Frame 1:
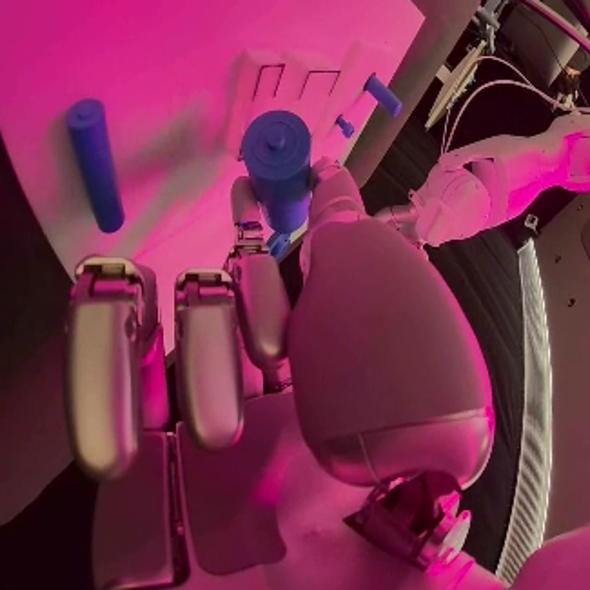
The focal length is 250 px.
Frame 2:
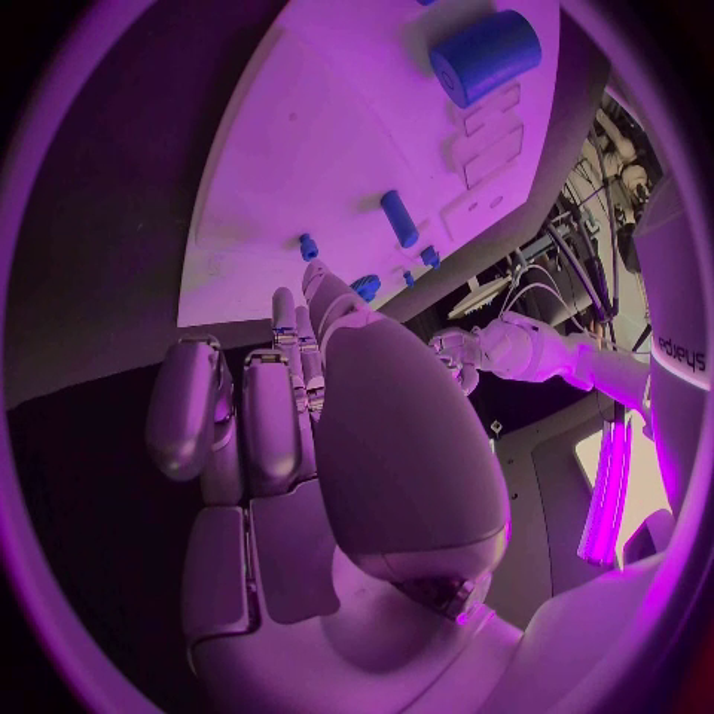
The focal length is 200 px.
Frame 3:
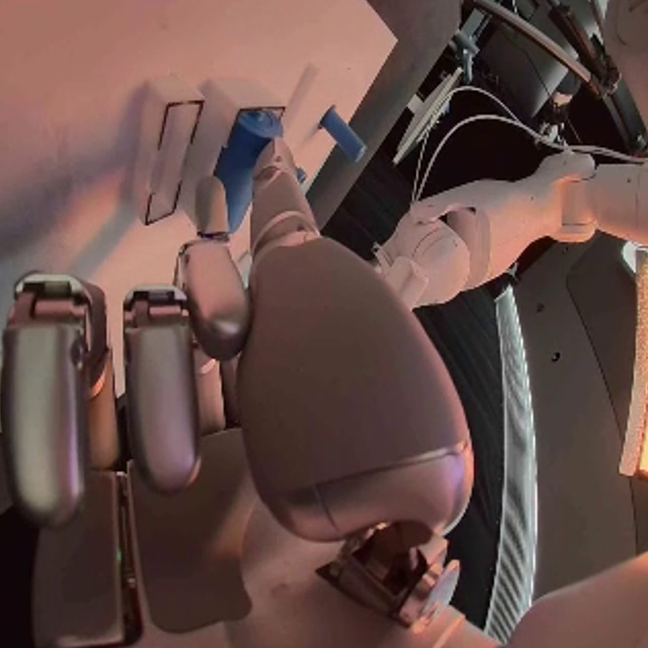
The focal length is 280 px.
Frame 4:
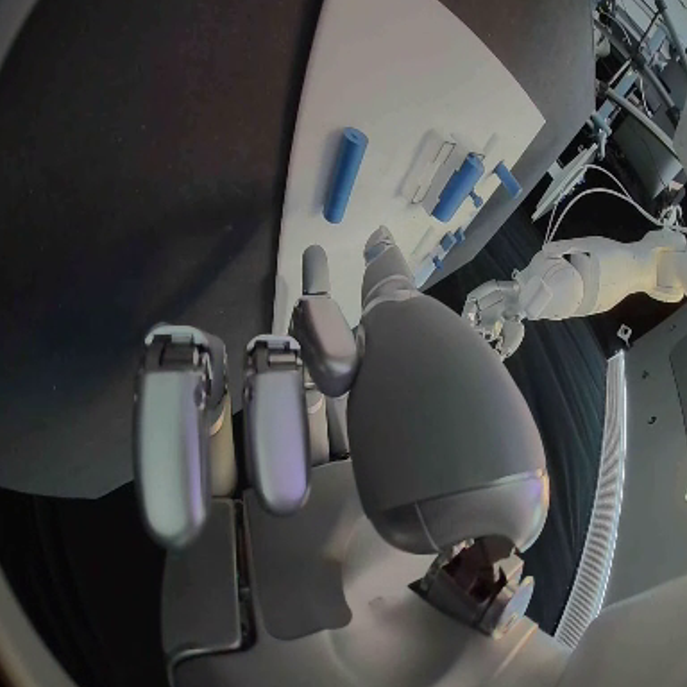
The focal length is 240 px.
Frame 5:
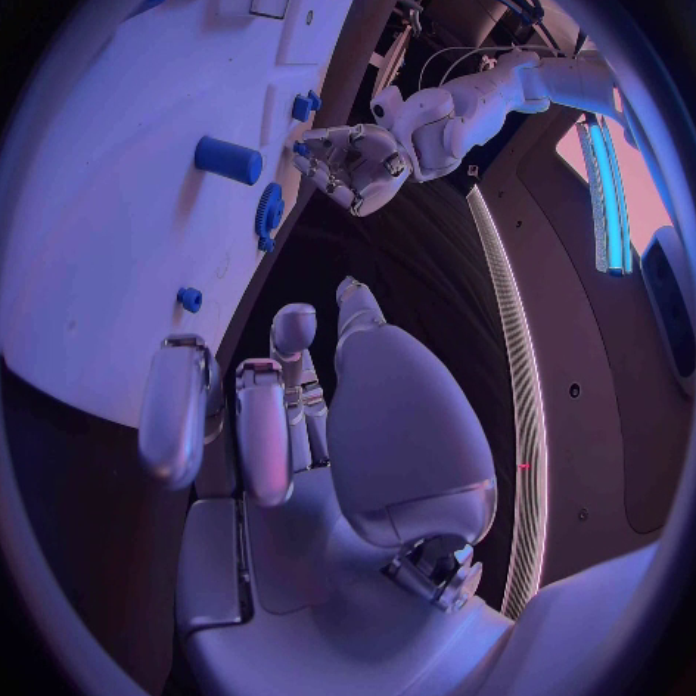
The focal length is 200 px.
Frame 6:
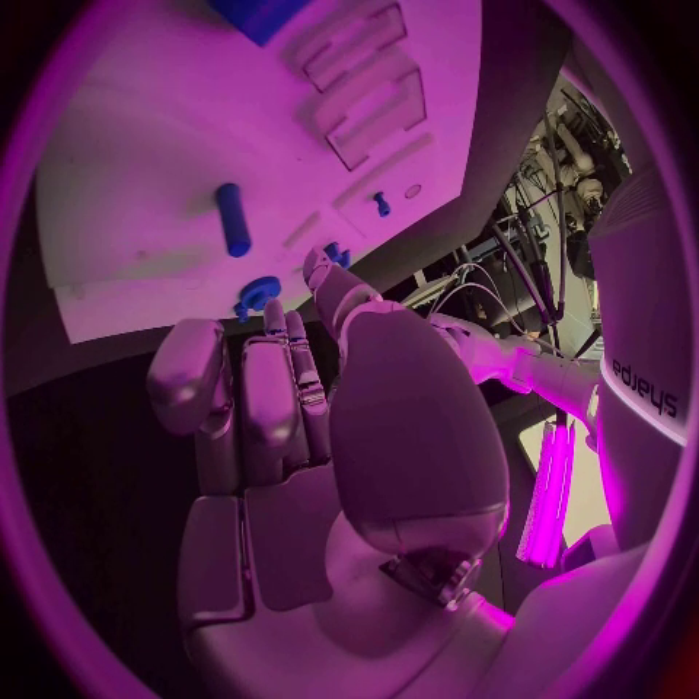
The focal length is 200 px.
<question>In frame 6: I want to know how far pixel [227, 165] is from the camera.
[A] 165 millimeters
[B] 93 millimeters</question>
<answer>[B] 93 millimeters</answer>
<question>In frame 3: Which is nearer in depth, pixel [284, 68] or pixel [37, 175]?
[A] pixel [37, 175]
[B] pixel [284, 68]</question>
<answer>[A] pixel [37, 175]</answer>
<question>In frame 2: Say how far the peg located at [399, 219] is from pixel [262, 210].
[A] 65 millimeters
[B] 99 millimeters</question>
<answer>[B] 99 millimeters</answer>
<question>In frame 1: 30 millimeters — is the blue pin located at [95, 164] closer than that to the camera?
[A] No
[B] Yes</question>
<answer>[A] No</answer>
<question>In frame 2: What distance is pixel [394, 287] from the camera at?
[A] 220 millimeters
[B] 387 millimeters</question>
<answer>[B] 387 millimeters</answer>
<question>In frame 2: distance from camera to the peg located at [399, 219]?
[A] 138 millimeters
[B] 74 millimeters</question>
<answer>[A] 138 millimeters</answer>
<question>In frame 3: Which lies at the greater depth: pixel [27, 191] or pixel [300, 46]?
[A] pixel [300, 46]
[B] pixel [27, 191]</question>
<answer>[A] pixel [300, 46]</answer>
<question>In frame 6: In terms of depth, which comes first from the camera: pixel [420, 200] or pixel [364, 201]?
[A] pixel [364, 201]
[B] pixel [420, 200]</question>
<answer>[A] pixel [364, 201]</answer>
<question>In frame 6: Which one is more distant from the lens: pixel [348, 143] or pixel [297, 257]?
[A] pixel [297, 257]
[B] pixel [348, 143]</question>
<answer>[A] pixel [297, 257]</answer>
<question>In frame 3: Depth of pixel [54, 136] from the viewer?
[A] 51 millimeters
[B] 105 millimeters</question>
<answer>[A] 51 millimeters</answer>
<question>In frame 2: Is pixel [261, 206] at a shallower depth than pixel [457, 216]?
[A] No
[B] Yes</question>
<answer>[B] Yes</answer>
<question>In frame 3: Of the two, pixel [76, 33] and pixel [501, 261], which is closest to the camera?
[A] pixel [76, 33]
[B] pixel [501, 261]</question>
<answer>[A] pixel [76, 33]</answer>
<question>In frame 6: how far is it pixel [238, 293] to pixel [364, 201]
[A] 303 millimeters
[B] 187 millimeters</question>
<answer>[B] 187 millimeters</answer>
